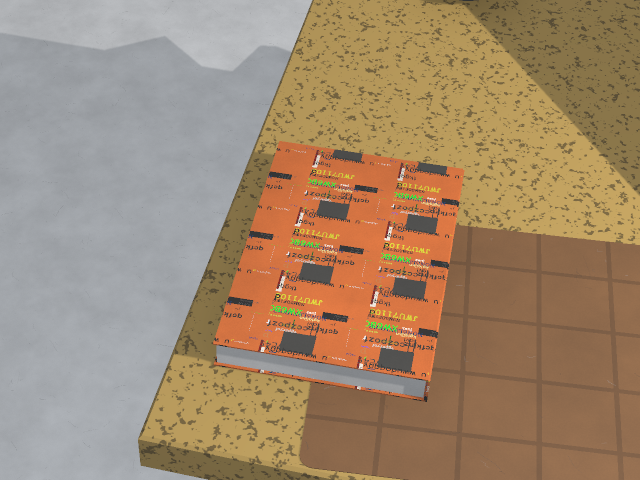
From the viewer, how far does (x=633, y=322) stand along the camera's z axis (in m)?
0.790

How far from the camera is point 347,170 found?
0.851 metres

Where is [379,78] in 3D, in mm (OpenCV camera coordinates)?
(45, -122, 956)

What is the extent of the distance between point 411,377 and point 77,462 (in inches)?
33.17

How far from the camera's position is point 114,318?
163.8 cm

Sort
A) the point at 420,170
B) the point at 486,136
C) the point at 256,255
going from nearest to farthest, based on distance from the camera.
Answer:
the point at 256,255, the point at 420,170, the point at 486,136

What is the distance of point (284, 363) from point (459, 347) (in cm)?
10.9

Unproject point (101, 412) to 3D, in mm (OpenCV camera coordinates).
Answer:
(-264, 208, 1531)

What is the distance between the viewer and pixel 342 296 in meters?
0.769

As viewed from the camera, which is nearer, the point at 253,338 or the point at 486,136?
the point at 253,338

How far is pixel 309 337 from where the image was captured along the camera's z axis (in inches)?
29.32

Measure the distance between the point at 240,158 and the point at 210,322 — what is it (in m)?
1.105

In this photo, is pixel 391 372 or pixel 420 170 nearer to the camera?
pixel 391 372

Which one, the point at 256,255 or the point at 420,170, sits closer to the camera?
the point at 256,255

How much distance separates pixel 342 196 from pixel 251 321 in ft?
0.407

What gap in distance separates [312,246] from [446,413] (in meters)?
0.140

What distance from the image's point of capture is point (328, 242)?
2.629 feet

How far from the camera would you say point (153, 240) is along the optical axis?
1741 mm

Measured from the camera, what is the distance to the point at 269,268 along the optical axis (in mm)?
783

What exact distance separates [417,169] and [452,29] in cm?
19.6

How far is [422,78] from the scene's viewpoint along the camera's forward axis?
95.8 centimetres

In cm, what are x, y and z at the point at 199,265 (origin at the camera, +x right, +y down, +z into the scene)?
(-16.3, 3.4, 171.1)

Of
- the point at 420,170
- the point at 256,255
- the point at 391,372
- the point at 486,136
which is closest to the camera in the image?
the point at 391,372
